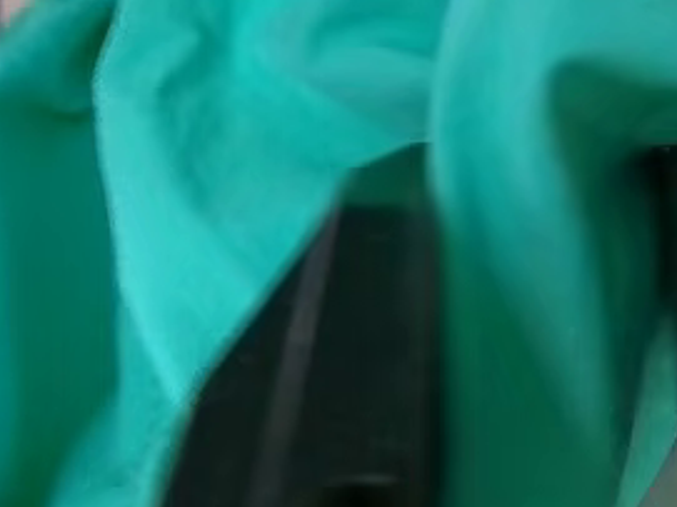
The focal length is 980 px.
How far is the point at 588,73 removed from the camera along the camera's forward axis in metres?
0.07

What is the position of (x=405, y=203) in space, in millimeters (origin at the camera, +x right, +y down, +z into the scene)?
(5, -4, 73)

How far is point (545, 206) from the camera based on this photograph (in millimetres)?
73

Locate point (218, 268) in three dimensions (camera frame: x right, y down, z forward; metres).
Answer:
(-0.014, 0.001, 0.120)

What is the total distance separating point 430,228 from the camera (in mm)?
71

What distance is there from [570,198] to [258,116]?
0.06 m

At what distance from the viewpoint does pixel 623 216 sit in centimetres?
7.6

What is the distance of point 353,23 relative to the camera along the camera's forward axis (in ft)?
0.34

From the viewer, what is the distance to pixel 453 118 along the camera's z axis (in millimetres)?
77

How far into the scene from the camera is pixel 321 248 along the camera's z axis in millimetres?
71

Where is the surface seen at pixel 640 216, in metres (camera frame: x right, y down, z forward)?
(0.024, -0.003, 0.077)

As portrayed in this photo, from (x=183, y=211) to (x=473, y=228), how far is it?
57 mm

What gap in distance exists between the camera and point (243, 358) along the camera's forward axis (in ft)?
0.23

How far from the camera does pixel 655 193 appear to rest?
0.08 m
